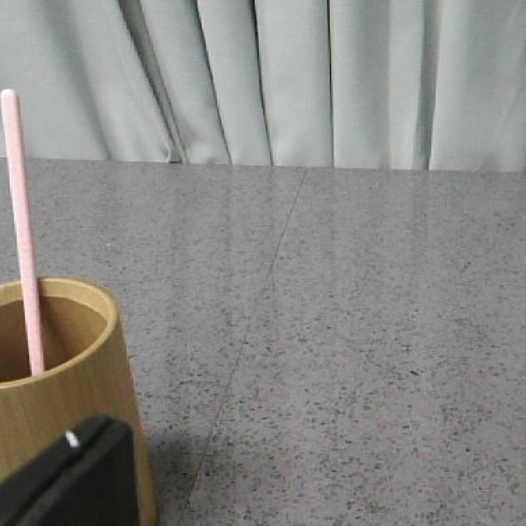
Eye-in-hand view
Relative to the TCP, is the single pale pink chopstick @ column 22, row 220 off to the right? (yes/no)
no
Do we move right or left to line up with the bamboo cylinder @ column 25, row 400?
left
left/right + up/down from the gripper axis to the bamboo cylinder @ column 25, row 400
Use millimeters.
left by 123 mm, down by 69 mm
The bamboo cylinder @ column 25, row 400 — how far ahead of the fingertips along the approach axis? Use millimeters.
~134 mm
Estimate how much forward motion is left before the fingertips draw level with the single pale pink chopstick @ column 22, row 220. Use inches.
~8.2 in
